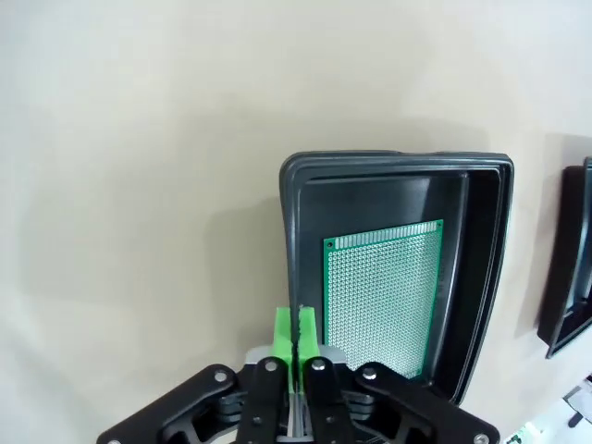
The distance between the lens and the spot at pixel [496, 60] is 17 centimetres.
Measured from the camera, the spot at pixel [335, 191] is 15 centimetres away.
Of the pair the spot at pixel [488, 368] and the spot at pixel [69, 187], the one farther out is the spot at pixel [488, 368].
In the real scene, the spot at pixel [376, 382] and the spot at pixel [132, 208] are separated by 13 centimetres, point to point.
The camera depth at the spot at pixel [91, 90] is 13 centimetres.
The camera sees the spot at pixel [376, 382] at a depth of 9 centimetres.
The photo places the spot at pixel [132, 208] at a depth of 15 centimetres.
